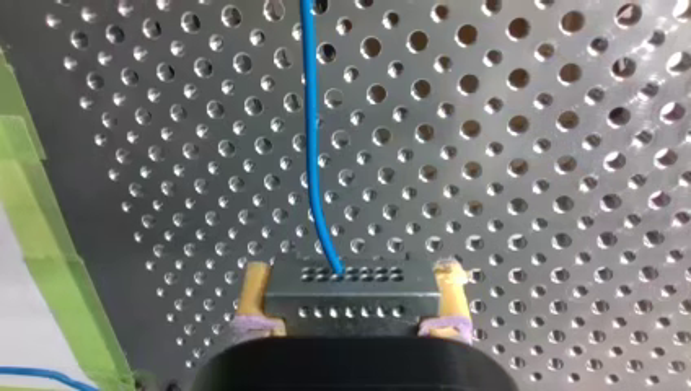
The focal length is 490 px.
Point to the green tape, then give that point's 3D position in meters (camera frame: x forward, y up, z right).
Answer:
(31, 202), at (0.291, 0.004, -0.186)

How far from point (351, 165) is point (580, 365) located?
169mm

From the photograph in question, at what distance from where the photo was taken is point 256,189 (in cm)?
25.7

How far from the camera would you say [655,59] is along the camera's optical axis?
0.633 ft

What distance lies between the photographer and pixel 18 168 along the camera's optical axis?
0.28 metres

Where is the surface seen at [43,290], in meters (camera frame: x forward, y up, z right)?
(0.327, -0.054, -0.202)

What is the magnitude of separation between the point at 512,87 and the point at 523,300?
114 mm

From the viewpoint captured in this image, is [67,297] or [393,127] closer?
[393,127]

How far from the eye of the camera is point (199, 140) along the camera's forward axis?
250 millimetres

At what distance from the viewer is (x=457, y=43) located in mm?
204

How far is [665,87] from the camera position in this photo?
19.7cm

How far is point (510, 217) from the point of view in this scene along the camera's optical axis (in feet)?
0.78

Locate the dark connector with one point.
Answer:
(351, 307)

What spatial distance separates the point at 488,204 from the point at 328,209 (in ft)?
0.26

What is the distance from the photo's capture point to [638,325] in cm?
25.2

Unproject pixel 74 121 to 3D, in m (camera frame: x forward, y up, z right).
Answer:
(0.259, 0.046, -0.143)

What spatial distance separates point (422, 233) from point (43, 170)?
0.21m

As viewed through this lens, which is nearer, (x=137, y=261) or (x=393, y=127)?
(x=393, y=127)
